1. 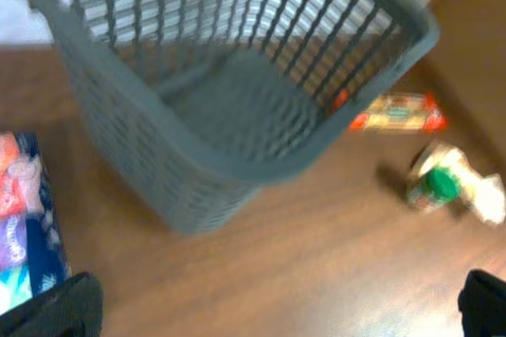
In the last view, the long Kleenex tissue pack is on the left.
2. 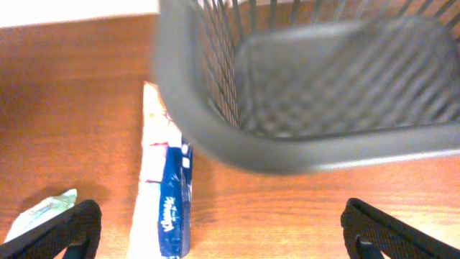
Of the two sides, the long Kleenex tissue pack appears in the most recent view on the left.
